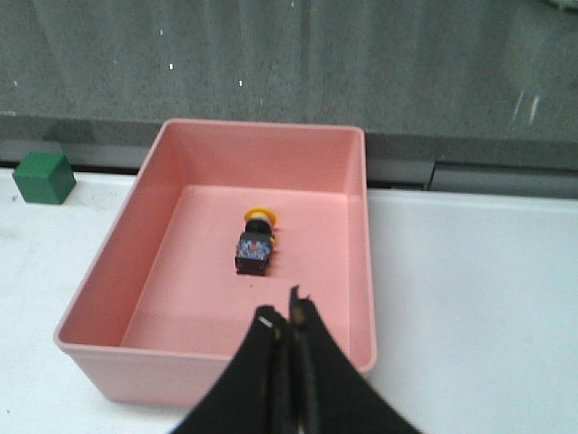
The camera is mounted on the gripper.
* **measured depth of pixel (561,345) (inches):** 19
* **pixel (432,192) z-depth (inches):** 25
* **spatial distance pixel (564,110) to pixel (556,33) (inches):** 10
